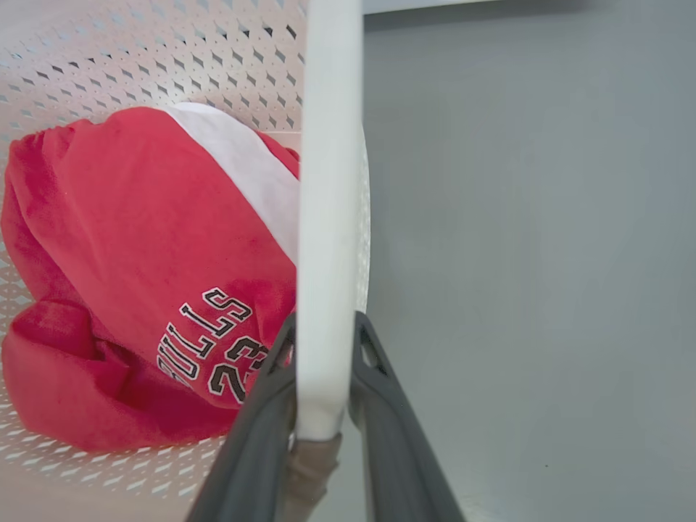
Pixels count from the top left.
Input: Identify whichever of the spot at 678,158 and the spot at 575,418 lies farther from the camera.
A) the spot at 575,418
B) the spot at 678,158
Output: B)
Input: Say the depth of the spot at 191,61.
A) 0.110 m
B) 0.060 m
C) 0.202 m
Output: C)
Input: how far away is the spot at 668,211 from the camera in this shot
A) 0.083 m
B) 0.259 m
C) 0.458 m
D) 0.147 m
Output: B)
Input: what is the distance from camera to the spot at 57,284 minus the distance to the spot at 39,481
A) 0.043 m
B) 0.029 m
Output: A)
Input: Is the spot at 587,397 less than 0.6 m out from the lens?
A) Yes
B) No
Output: A)
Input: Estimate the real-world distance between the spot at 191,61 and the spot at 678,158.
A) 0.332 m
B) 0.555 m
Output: A)
